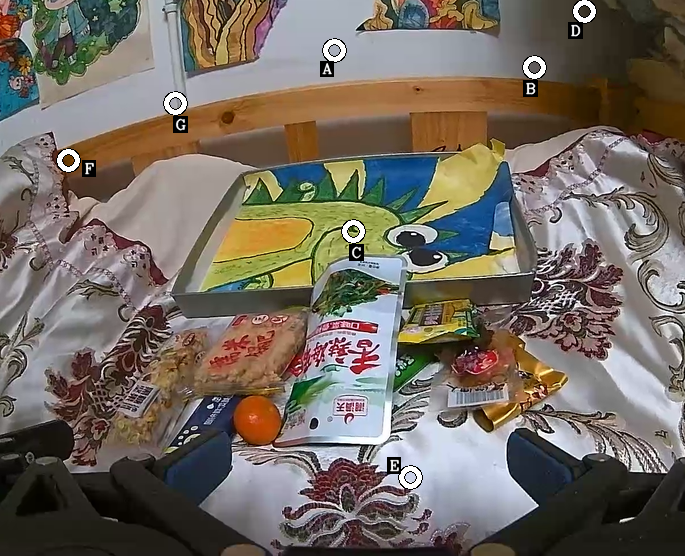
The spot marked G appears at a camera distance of 64.9cm.
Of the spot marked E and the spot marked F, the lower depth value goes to the spot marked E.
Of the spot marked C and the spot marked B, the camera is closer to the spot marked C.
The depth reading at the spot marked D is 55.8cm.
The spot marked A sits 62.2cm from the camera.
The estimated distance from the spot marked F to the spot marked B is 81.4cm.
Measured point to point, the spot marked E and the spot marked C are 32.6cm apart.
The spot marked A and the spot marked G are 27.6cm apart.
